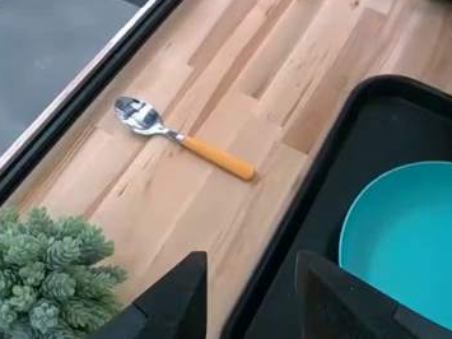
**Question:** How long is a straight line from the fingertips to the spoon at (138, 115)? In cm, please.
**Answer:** 43.9 cm

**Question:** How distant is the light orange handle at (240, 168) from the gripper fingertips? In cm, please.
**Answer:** 38.7 cm

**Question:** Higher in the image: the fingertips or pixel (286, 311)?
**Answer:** the fingertips

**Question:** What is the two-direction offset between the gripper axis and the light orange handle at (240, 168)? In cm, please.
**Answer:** right 1.3 cm; down 7.8 cm

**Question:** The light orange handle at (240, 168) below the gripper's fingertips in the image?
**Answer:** no

